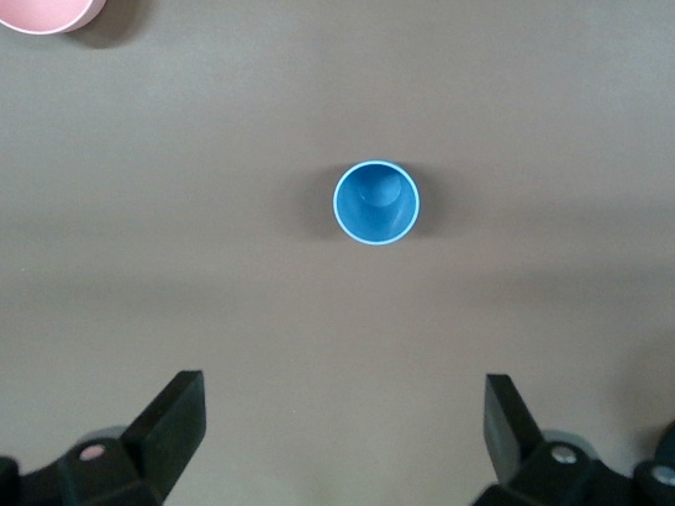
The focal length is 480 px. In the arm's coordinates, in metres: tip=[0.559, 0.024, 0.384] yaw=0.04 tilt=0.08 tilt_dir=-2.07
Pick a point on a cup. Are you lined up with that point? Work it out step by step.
Cup: at (375, 194)
Spot straight below the gripper: (381, 202)
Error right in the image ≈ -0.007 m
Error up in the image ≈ 0.009 m
Image right, in the arm's axes = (cos(yaw), sin(yaw)) = (cos(0.04), sin(0.04)) = (0.999, 0.040)
Image up, in the arm's axes = (-sin(yaw), cos(yaw)) = (-0.040, 0.999)
Move = error right × image right + error up × image up = -0.007 × (0.999, 0.040) + 0.009 × (-0.040, 0.999) = (-0.007, 0.009) m
New position = tip + move = (0.559, 0.024) + (-0.007, 0.009) = (0.552, 0.033) m
Distance to move = √((-0.007)² + 0.009²) = 0.011 m
Lined up (within 0.02 m)? 0.011 < 0.02, so yes
